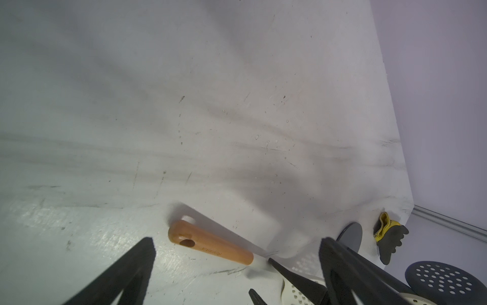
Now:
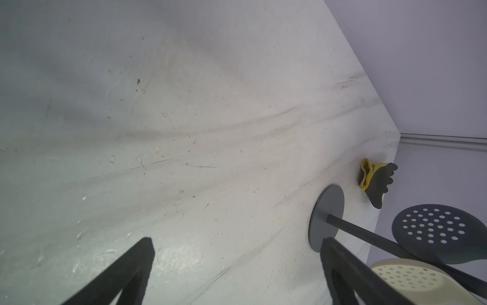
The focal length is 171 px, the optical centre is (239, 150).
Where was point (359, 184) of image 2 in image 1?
[375, 233]
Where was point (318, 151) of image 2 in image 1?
[355, 188]
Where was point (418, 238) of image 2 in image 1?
[430, 285]
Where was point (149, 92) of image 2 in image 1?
[286, 105]
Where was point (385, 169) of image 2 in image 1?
[399, 228]
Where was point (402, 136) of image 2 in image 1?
[415, 208]
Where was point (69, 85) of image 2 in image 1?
[259, 89]
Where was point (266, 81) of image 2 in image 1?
[341, 122]
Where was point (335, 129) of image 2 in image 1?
[370, 176]
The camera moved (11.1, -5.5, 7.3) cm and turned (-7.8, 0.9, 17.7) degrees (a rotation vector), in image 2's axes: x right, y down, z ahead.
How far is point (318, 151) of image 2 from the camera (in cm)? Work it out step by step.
Same point in image 1: (355, 188)
Lens distortion: small
Corrected for the turn = (355, 188) rotated by (7.8, -0.9, -17.7) degrees = (353, 129)
Disparity in x = 353 - 318 = 35 px
Pixels from centre = 353 - 239 = 114 px
Depth = (focal length * move right - pixels from centre * move ahead) / disparity = (171 * 11.1 - 114 * 7.3) / 35 = (1898.1 - 832.2) / 35 = 1065.9 / 35 = 30.5 cm
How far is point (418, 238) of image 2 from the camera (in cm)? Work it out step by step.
Same point in image 1: (430, 285)
Lens distortion: small, but non-square pixels can throw off triangulation
Depth: about 26.0 cm
